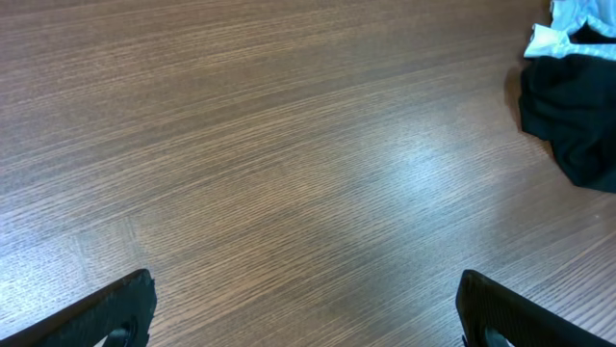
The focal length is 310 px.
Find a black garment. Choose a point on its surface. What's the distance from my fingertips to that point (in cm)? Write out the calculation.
Where the fingertips would meet: at (305, 285), depth ~ 9.5 cm
Black garment: at (568, 99), depth ~ 35.2 cm
Forward = object depth - fingertip depth = 35.2 - 9.5 = 25.7 cm
Right of the fingertips ~ 29.8 cm
Down from the fingertips ~ -11.9 cm
Straight-line distance = sqrt(forward**2 + right**2 + down**2) = sqrt(25.7**2 + 29.8**2 + (-11.9)**2) = 41.1 cm
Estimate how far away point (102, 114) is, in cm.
25.3
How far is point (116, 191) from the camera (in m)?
0.24
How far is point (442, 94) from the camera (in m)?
0.36
